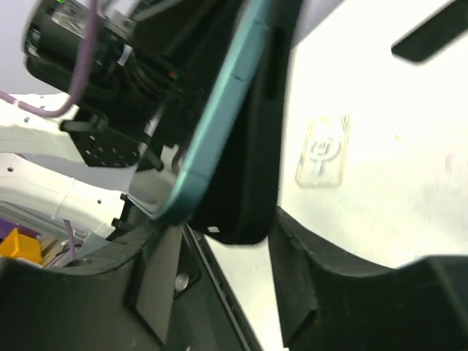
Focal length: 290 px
The off-center distance of the phone at pixel (x=187, y=184) from the gripper centerline is one centimetre to the left.
The phone at pixel (x=187, y=184) appears at a camera distance of eight centimetres.
